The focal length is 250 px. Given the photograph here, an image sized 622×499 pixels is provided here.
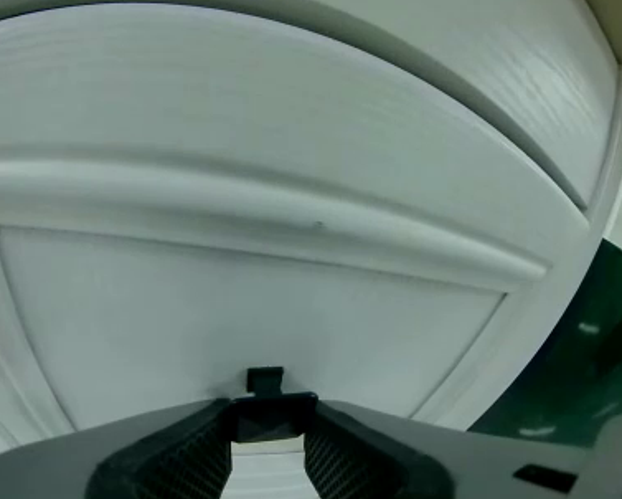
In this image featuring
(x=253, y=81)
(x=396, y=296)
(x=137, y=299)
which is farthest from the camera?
(x=396, y=296)

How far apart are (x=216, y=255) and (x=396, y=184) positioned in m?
0.067

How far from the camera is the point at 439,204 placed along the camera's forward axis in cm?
9.6

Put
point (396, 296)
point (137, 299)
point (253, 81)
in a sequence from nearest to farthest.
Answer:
point (253, 81) < point (137, 299) < point (396, 296)

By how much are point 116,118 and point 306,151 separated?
52mm

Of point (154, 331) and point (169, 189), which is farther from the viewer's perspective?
point (154, 331)

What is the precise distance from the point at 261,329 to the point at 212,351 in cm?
2.4

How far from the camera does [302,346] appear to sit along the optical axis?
106mm

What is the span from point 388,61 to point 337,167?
3.6 centimetres

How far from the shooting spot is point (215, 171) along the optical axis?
65mm

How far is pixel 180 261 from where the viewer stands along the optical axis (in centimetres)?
8.0

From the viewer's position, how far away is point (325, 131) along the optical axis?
7.0cm

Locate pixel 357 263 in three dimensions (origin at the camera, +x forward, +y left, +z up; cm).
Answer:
(9.8, -1.8, -0.5)

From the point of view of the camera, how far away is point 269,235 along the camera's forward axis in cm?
8.1

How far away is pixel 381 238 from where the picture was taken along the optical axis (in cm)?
9.3

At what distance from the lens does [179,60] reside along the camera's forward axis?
0.049 meters

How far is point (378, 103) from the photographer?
0.234 ft

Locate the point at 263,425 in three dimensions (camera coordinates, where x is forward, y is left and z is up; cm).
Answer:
(8.4, 1.7, -7.0)

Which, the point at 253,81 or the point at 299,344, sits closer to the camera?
the point at 253,81

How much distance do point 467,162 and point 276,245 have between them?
8.1cm

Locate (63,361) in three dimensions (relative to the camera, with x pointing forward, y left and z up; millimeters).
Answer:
(75, 116, -51)

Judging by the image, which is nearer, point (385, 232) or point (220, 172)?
point (220, 172)

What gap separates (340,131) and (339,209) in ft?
0.079
